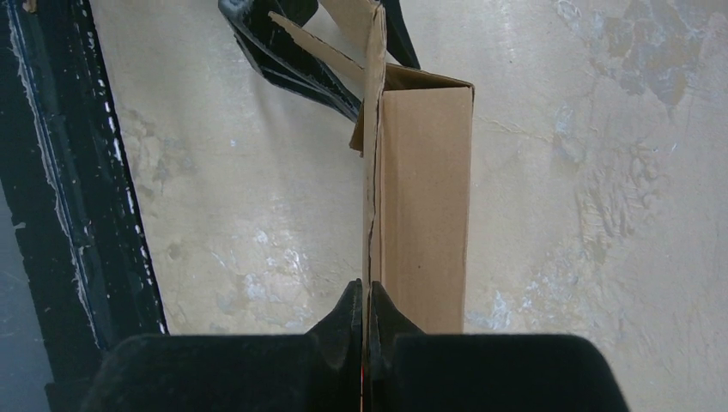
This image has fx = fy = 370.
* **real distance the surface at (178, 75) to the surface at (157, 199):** 10.6 cm.
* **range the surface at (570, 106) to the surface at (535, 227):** 9.5 cm.
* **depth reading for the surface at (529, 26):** 27.8 cm.
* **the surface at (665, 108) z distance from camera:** 27.4 cm.
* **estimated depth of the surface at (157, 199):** 31.8 cm.
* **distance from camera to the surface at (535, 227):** 29.1 cm.
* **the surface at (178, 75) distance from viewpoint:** 30.7 cm.
